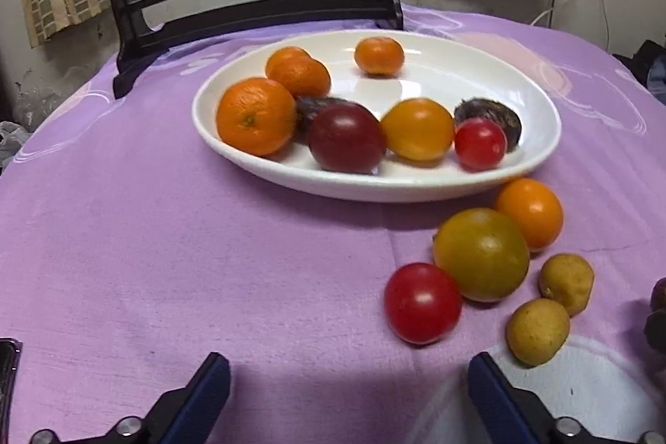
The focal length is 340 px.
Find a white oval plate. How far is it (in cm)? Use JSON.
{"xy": [449, 72], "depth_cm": 26.3}
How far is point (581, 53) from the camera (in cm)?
35.1
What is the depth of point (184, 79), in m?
0.287
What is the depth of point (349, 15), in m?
0.330
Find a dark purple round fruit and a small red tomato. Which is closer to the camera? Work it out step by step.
Dark purple round fruit: at (345, 137), depth: about 15.2 cm
Small red tomato: at (422, 299), depth: about 11.6 cm
Compare the depths: 11.6 < 15.2
Closer to the camera: small red tomato
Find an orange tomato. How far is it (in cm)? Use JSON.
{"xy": [529, 202], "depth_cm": 13.7}
